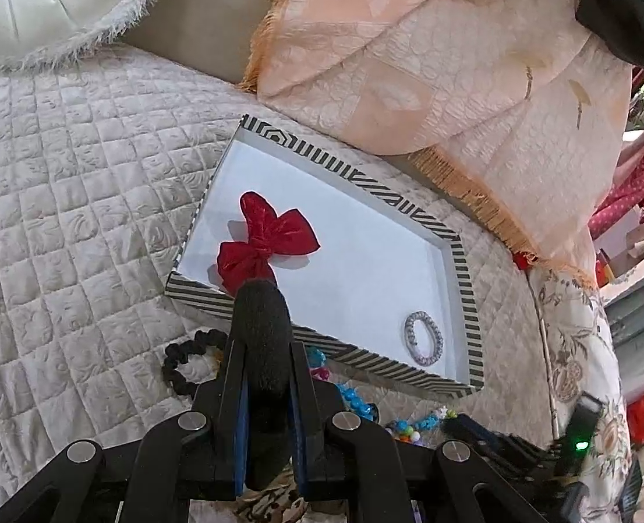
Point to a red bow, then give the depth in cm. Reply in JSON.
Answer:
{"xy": [270, 243], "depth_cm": 30.4}

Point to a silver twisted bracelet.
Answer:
[423,339]

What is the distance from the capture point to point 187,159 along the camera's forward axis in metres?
0.339

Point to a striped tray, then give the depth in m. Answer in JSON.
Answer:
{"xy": [462, 289], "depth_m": 0.437}

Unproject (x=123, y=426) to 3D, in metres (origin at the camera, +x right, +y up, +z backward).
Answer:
(-0.121, -0.105, -0.183)

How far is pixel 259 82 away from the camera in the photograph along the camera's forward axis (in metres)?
0.464

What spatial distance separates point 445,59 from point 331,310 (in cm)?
39.4

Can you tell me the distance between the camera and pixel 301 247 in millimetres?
323

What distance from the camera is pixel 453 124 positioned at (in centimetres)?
48.0

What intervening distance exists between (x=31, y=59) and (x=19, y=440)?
0.403m

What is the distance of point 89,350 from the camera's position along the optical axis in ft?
0.643

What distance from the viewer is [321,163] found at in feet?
1.355

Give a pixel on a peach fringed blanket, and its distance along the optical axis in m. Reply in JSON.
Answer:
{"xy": [445, 33], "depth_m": 0.427}

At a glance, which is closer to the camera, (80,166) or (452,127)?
(80,166)

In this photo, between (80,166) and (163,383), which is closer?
(163,383)

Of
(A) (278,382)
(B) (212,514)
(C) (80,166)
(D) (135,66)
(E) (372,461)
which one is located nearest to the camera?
(E) (372,461)

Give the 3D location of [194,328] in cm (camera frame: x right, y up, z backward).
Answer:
(-9.3, -4.9, -25.0)

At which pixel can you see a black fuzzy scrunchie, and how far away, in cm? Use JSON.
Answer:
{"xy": [264, 336], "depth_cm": 10.4}

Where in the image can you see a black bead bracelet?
[181,356]

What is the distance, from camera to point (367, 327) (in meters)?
0.344

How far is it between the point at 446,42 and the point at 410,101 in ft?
0.368

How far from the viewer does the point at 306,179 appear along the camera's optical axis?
1.361 ft

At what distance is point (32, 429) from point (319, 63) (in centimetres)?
50.0
